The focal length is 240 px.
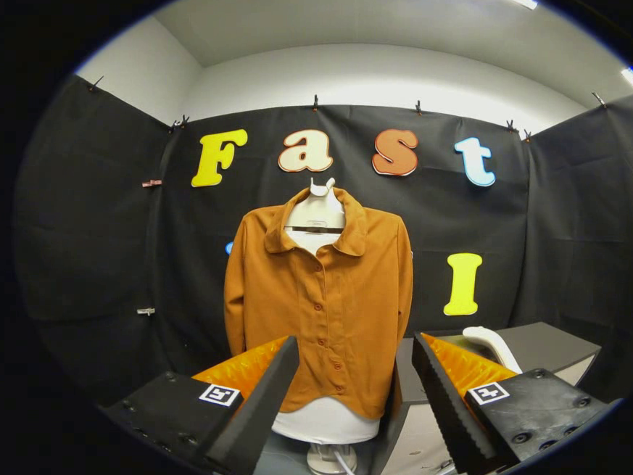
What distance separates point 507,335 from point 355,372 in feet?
1.439

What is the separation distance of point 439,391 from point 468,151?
1135 mm

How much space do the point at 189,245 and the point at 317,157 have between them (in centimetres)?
70.3

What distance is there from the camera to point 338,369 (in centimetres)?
45.7

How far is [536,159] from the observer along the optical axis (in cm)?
76.8

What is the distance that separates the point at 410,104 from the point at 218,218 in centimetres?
108.3

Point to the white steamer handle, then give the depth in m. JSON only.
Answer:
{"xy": [494, 346], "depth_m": 0.360}

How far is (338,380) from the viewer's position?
1.473ft

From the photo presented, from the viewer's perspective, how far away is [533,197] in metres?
0.773

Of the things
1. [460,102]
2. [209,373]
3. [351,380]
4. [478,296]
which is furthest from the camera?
[460,102]

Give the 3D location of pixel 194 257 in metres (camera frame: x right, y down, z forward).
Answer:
(-0.540, 0.098, 0.944)

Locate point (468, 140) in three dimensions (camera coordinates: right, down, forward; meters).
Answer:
(0.688, -0.536, 0.855)

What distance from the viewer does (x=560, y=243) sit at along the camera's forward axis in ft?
2.139

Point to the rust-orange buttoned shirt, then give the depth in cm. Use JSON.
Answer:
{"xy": [320, 296], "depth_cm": 48.9}

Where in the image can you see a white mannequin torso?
(325, 424)

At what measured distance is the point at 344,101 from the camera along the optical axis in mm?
976

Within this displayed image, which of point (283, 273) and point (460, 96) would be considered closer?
point (283, 273)

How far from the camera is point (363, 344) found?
0.457m

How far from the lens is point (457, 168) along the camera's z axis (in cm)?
85.7

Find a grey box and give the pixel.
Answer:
(551, 349)
